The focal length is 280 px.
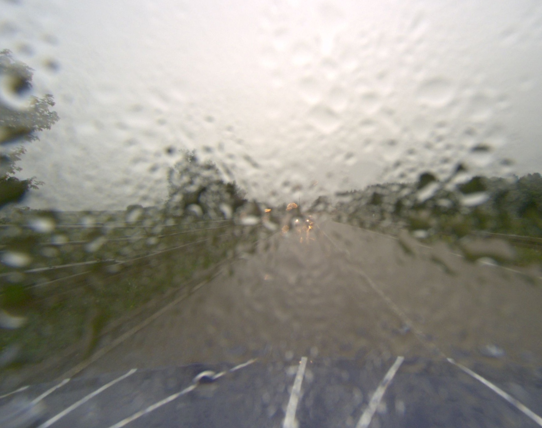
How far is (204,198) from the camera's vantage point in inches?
1021

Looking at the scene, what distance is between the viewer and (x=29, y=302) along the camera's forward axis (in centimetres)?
373

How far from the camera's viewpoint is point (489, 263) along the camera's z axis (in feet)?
25.5

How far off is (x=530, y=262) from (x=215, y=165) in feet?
79.2

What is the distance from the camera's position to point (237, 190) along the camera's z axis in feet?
121

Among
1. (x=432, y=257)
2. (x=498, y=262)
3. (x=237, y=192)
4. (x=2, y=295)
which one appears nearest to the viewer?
(x=2, y=295)

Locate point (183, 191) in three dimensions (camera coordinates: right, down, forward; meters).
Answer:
(-7.07, -1.90, 24.81)

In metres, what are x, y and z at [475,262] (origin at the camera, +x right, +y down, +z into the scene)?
(6.36, 1.49, 8.12)

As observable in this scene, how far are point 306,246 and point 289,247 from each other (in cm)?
100

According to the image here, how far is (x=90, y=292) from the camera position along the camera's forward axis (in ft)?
15.7

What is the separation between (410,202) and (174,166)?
23.5 meters

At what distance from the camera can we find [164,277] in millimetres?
7316

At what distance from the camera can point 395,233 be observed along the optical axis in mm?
18348

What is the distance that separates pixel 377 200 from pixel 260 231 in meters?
30.0

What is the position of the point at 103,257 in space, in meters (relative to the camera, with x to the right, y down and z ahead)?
(-5.53, 1.47, 10.35)

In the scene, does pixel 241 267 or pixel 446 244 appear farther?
pixel 446 244

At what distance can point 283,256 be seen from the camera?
1107 centimetres

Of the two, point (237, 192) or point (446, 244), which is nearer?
point (446, 244)

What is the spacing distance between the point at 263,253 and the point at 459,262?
23.5 feet

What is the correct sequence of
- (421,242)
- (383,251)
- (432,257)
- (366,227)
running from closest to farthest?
1. (432,257)
2. (383,251)
3. (421,242)
4. (366,227)

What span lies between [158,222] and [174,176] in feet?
42.1

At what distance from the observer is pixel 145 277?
615 cm

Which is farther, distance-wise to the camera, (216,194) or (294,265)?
(216,194)
